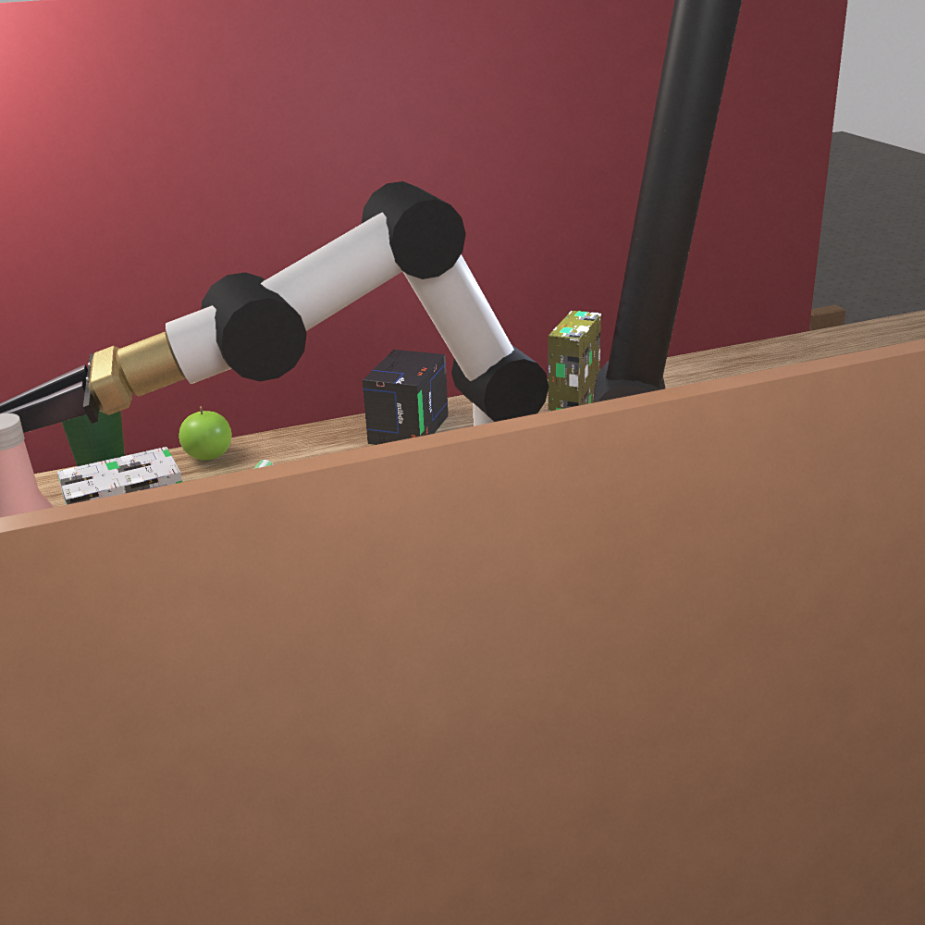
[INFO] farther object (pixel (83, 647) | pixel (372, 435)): pixel (372, 435)
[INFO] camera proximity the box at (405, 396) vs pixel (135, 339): box at (405, 396)
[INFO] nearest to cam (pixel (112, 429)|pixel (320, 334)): pixel (112, 429)
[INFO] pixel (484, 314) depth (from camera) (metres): 1.11
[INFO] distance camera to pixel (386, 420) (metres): 1.41
